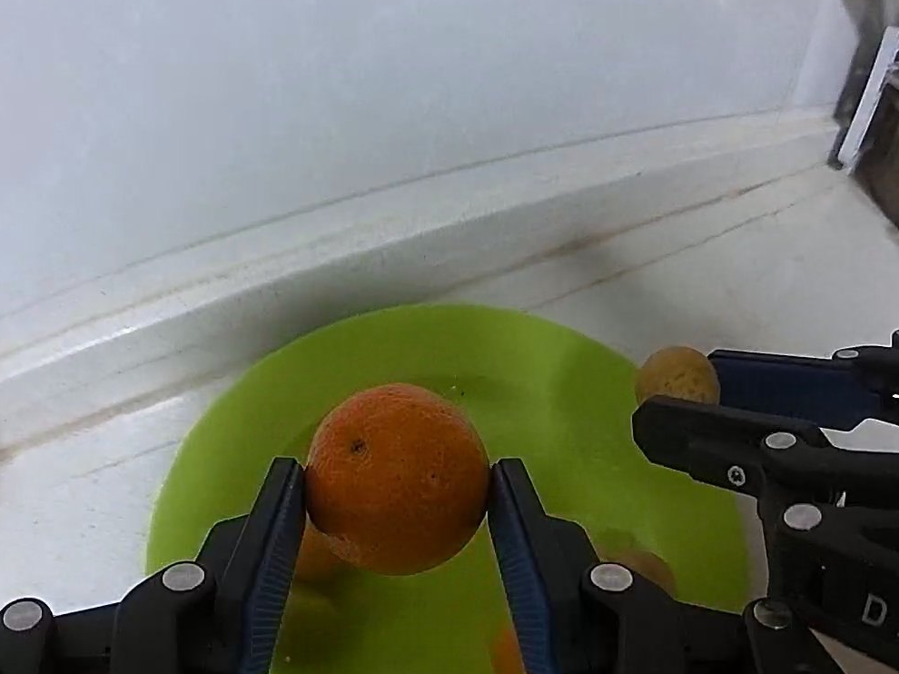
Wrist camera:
Input: 8 centimetres wide hole, the orange located at (394,461) pass or not
Return a boolean.
Output: true
Input: Quick one: depth of the orange located at (394,461)? In cm, please. Digits only.
Output: 10.5
Input: Estimate the true distance between the small fruit located at (676,371) and the orange located at (394,461). In cm, please. Digits only.
Output: 8.4
